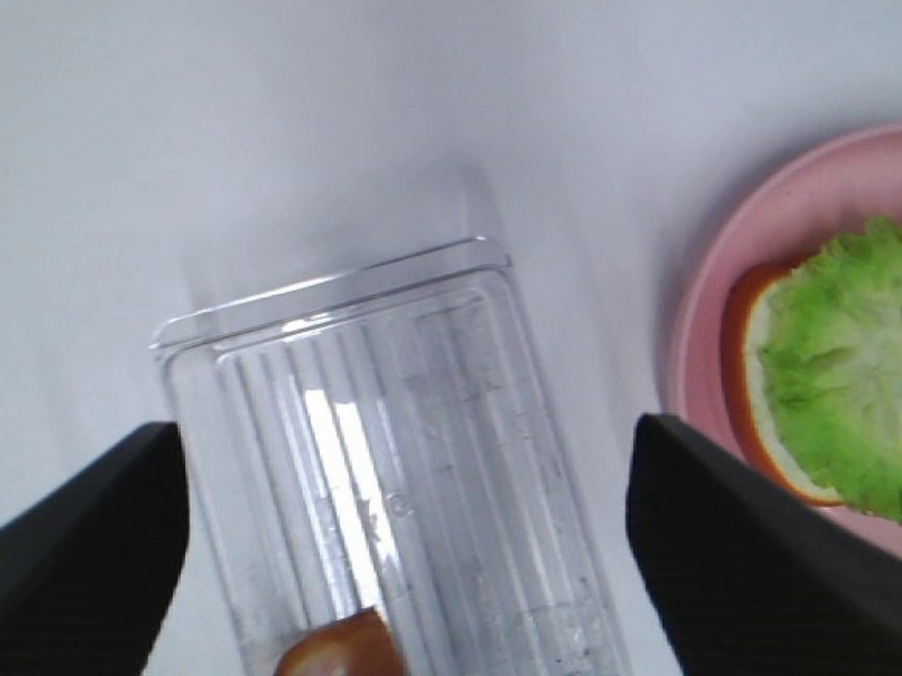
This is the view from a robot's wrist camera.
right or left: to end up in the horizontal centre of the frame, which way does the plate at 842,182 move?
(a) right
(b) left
b
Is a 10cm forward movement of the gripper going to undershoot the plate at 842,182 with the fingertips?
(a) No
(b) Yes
b
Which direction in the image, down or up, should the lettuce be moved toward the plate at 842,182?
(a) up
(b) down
a
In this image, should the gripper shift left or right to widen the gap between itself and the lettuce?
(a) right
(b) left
b
